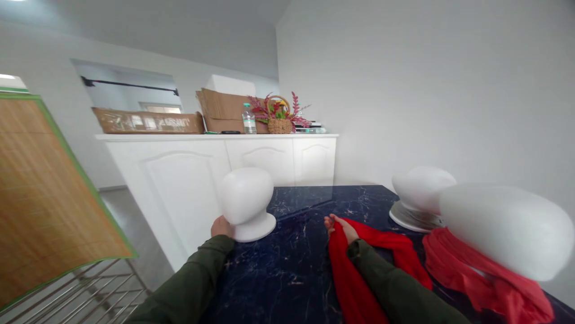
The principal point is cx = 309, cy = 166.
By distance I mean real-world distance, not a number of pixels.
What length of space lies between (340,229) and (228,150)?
72.8 cm

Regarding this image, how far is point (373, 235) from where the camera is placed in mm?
445

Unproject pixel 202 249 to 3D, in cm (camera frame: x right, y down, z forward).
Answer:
(-25.5, 26.3, 33.7)

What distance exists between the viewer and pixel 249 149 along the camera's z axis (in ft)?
2.687

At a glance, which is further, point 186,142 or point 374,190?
point 374,190

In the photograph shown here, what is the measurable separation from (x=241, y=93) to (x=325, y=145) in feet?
2.274

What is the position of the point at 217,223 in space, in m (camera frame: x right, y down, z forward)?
(-0.295, 0.244, 0.456)

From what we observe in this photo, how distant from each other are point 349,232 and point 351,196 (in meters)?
0.410

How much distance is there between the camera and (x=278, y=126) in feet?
2.735

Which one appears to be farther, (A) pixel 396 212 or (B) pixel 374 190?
(B) pixel 374 190

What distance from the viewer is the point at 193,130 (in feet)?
2.215

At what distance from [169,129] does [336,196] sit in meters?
0.905

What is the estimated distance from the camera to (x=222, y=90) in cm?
76.2

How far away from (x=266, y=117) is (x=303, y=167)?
0.513 m

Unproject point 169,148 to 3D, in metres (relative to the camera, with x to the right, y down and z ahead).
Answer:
(-0.639, -0.110, 0.647)

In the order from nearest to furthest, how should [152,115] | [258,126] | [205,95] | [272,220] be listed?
[272,220]
[152,115]
[205,95]
[258,126]

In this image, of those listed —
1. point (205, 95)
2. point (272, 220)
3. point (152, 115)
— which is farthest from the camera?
point (205, 95)

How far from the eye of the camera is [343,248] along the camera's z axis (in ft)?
1.128

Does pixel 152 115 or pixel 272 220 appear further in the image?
pixel 152 115

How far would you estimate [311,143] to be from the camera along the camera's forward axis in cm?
103.8

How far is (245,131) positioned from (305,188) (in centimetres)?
57.8

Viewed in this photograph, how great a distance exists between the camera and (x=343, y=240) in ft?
1.180

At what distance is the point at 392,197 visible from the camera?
2.556 feet
